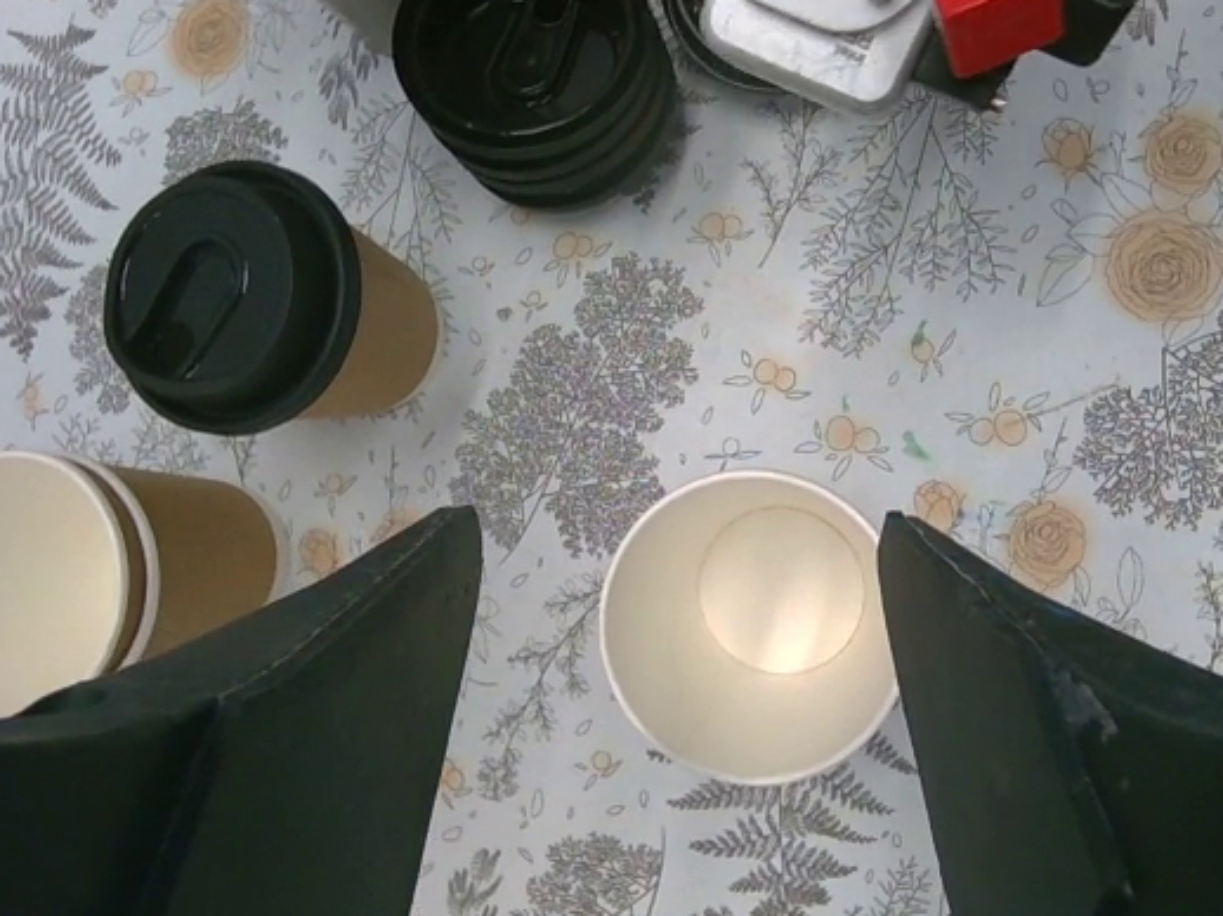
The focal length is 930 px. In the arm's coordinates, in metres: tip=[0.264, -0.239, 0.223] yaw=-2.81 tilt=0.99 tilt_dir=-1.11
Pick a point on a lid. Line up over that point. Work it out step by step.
Lid: pixel (520, 41)
Spot straight below the gripper: (789, 521)
Gap right in the picture ≈ -0.091 m
Gap up in the picture ≈ 0.171 m
Picture right, in the arm's axes = (cos(yaw), sin(yaw)) = (cos(-2.81), sin(-2.81)) = (-0.946, -0.326)
Picture up, in the arm's axes = (-sin(yaw), cos(yaw)) = (0.326, -0.946)
Move = gap right × picture right + gap up × picture up = -0.091 × (-0.946, -0.326) + 0.171 × (0.326, -0.946) = (0.142, -0.132) m
Goal = tip + move = (0.264, -0.239) + (0.142, -0.132) = (0.406, -0.371) m
Length of the move = √(0.142² + (-0.132)²) = 0.194 m
Lined up before moving (within 0.02 m)? 0.194 ≥ 0.02, so no
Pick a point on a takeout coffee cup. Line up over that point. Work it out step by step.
Takeout coffee cup: pixel (88, 567)
Spot straight below the gripper: (789, 521)
Gap right in the picture ≈ -0.213 m
Gap up in the picture ≈ -0.017 m
Picture right, in the arm's axes = (cos(yaw), sin(yaw)) = (cos(-2.81), sin(-2.81)) = (-0.946, -0.326)
Picture up, in the arm's axes = (-sin(yaw), cos(yaw)) = (0.326, -0.946)
Move = gap right × picture right + gap up × picture up = -0.213 × (-0.946, -0.326) + (-0.017) × (0.326, -0.946) = (0.196, 0.086) m
Goal = tip + move = (0.264, -0.239) + (0.196, 0.086) = (0.460, -0.153) m
Length of the move = √(0.196² + 0.086²) = 0.214 m
Lined up before moving (within 0.02 m)? 0.214 ≥ 0.02, so no
